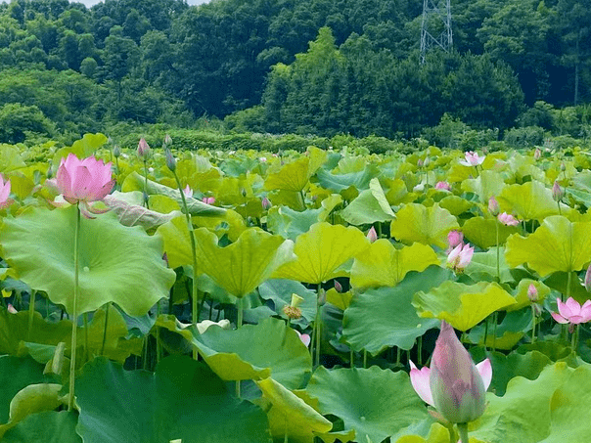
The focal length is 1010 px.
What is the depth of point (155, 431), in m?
1.771
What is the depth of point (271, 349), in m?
2.046
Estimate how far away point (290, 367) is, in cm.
201.2
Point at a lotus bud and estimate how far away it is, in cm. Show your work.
Pixel: (455, 379)
Edge pixels: (442, 323), (466, 423)
Span in pixels = √((466 - 442)² + (423 - 323)²) = 103 px
Physical span ≈ 13.4 cm
Distance from the camera = focal length · physical span / span in pixels = 1010 · 13.4 / 103 = 131.4 cm
